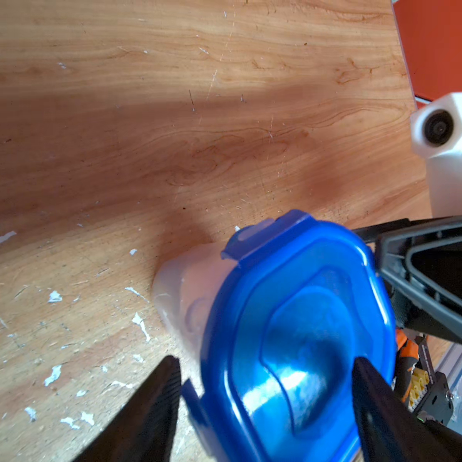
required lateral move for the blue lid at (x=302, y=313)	Right
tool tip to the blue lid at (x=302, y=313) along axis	1.0 cm
